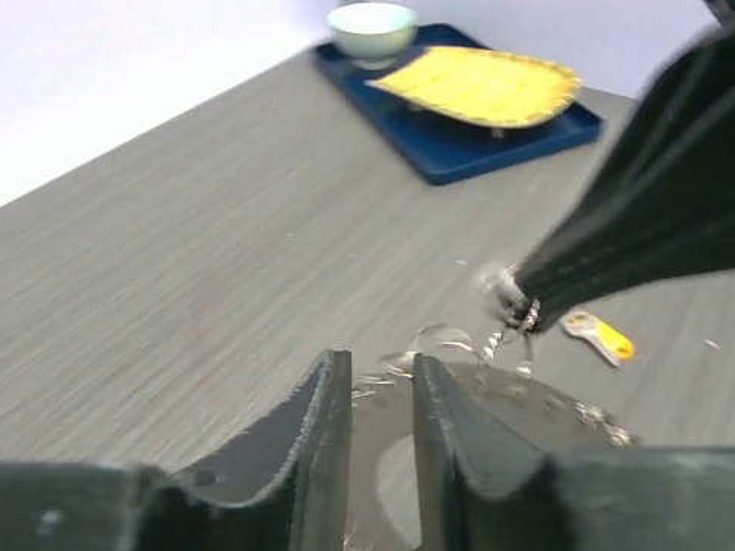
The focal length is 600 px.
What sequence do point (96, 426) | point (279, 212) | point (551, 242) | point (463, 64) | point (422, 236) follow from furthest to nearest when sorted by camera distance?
1. point (463, 64)
2. point (279, 212)
3. point (422, 236)
4. point (96, 426)
5. point (551, 242)

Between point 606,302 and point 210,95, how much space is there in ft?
1.794

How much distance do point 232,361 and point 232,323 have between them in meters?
0.038

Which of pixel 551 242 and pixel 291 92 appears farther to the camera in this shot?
pixel 291 92

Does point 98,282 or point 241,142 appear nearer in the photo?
point 98,282

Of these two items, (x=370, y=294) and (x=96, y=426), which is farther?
(x=370, y=294)

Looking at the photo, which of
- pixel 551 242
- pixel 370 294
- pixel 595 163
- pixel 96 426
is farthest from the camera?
pixel 595 163

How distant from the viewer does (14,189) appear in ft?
1.986

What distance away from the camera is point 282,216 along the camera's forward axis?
547 mm

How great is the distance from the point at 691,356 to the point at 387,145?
36.8 cm

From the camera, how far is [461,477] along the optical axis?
0.071 m

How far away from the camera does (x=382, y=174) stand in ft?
1.945

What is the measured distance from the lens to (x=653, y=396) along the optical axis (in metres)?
0.373

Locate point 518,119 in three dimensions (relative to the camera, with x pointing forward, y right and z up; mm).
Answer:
(600, 152, 157)

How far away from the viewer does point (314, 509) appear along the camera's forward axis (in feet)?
0.273

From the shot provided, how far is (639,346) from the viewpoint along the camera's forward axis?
407 millimetres

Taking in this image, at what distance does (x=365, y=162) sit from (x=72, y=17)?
12.77 inches

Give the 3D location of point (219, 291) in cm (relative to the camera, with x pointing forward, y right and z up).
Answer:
(47.5, -11.6, -1.3)

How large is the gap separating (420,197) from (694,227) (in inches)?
17.15

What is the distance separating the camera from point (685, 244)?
0.131 metres

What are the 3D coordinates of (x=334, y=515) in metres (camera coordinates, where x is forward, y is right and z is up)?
(0.112, -0.006, -0.045)

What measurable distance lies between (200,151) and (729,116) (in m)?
0.599

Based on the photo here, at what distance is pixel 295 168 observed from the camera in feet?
2.003
